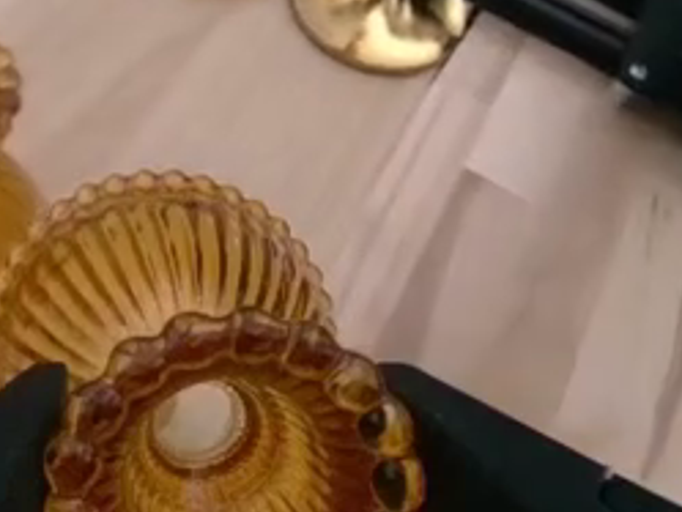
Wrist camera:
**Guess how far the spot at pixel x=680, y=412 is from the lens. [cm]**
Maybe 49.3 cm.

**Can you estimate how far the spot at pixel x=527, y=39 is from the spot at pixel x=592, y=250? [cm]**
Just about 14.7 cm.

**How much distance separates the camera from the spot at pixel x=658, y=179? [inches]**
The depth is 22.2 in.

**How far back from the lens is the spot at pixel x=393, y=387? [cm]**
Depth: 9.9 cm.

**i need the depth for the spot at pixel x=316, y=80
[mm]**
I'd estimate 324 mm.

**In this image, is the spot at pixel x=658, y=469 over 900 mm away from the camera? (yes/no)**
no

